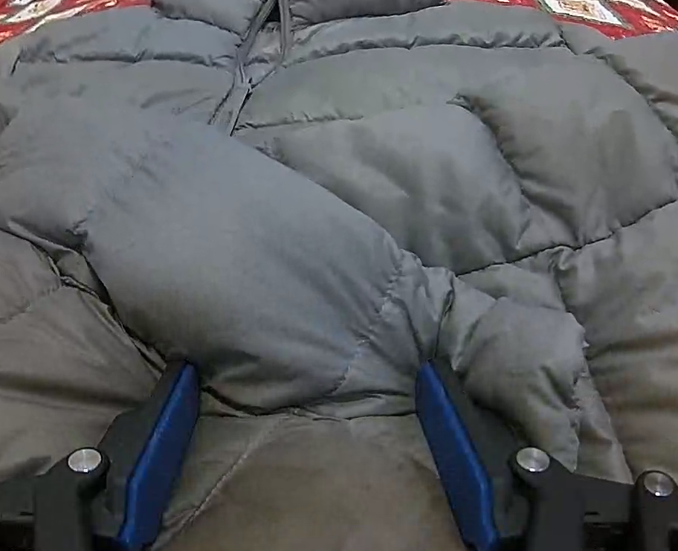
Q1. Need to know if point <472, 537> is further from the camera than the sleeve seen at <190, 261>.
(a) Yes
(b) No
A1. (b) No

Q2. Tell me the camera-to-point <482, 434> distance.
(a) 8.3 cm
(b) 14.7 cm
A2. (a) 8.3 cm

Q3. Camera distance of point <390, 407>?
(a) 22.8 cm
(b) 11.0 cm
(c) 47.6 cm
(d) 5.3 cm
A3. (b) 11.0 cm

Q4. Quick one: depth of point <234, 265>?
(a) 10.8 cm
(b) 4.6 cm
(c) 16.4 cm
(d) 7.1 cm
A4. (a) 10.8 cm

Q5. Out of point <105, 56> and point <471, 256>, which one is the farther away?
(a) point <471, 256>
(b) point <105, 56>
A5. (b) point <105, 56>

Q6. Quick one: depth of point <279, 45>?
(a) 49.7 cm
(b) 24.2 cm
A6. (b) 24.2 cm

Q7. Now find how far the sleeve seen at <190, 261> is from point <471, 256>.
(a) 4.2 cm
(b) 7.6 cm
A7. (b) 7.6 cm

